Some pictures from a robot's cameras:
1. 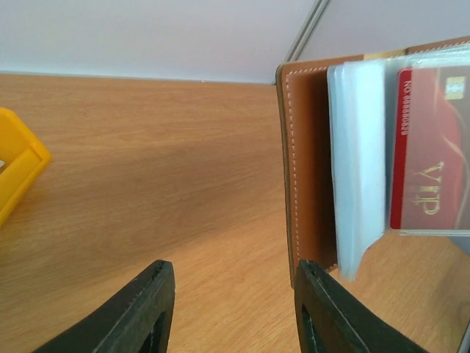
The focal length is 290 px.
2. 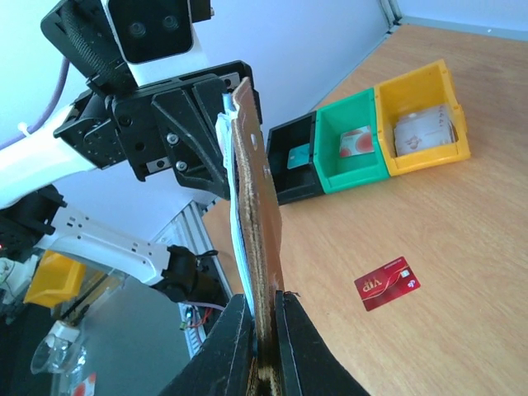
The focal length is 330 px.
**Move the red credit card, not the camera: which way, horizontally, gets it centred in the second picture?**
left

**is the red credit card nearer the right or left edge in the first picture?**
right

